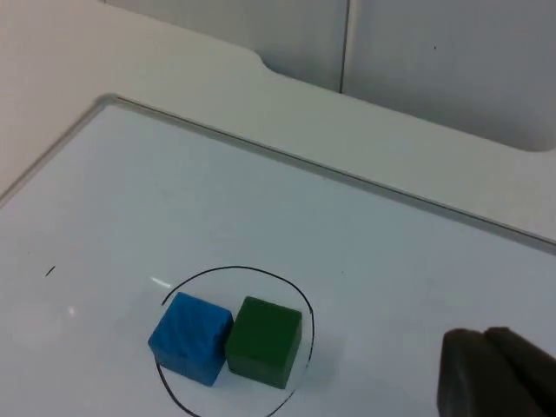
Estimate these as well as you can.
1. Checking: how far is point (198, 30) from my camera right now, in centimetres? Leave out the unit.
75.6
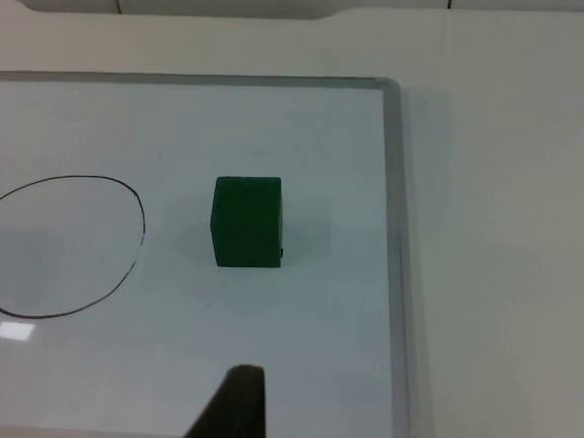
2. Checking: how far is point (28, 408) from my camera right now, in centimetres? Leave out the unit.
40.0
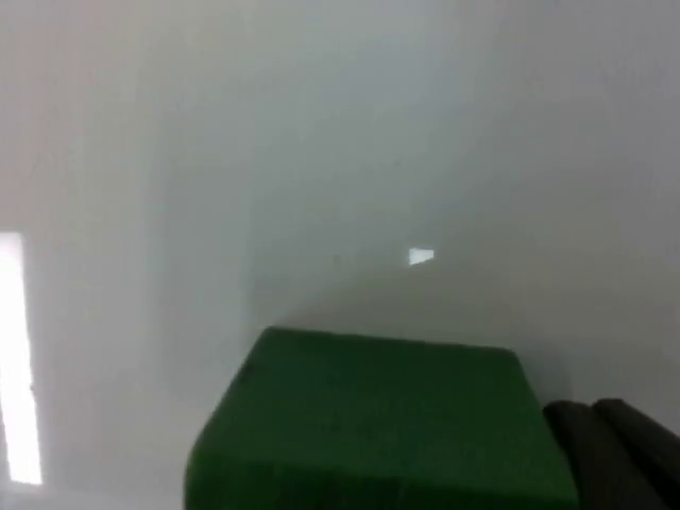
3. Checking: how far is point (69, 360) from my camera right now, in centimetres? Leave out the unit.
14.2
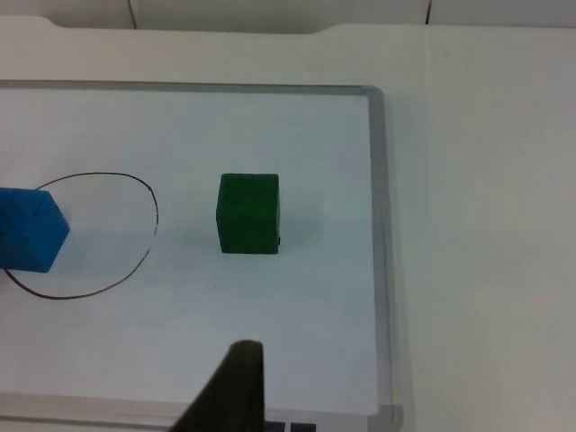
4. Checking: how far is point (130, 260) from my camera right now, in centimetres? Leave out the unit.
47.0
